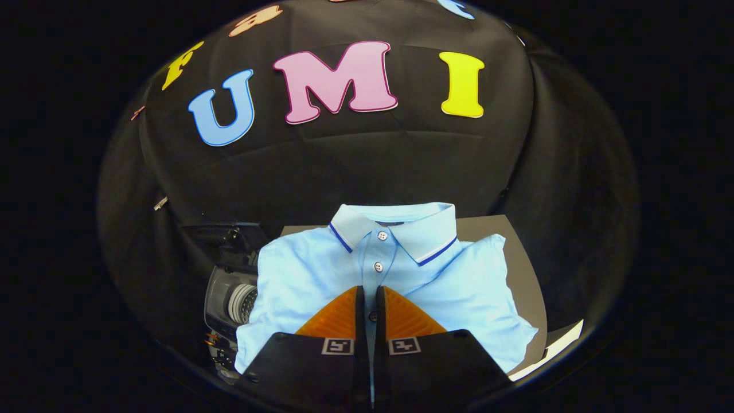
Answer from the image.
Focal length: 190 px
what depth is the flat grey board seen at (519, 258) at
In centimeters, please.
approx. 21.0 centimeters
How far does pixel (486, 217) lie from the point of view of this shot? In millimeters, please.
approx. 282 millimeters
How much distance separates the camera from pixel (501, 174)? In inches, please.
approx. 24.7 inches
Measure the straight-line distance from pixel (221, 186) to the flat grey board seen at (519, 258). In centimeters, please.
approx. 100.4 centimeters
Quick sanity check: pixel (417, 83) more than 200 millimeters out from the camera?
yes
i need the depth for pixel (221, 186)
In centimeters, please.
approx. 62.4 centimeters
